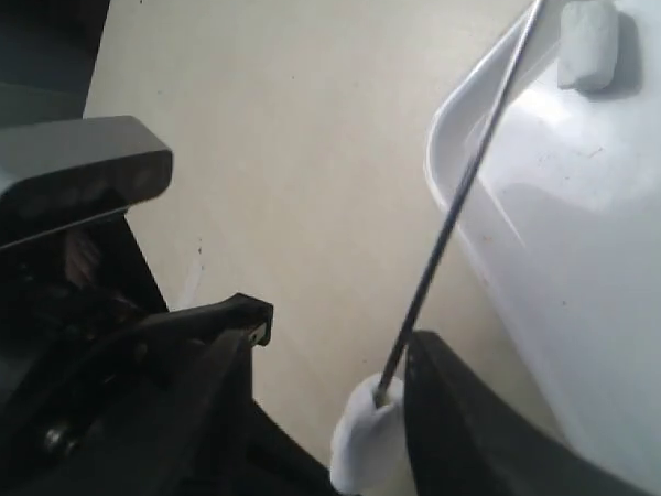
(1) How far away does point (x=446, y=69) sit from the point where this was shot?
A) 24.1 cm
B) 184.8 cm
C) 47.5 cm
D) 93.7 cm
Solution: A
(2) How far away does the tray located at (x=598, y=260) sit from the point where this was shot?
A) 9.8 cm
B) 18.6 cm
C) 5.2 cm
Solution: B
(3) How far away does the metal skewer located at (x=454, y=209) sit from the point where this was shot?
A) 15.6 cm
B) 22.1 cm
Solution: B
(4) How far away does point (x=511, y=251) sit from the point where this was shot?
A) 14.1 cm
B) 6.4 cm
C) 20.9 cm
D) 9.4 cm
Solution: C
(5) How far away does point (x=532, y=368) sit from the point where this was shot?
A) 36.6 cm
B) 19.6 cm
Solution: B
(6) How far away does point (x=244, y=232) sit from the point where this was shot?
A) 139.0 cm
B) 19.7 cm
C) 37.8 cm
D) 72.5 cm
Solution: C
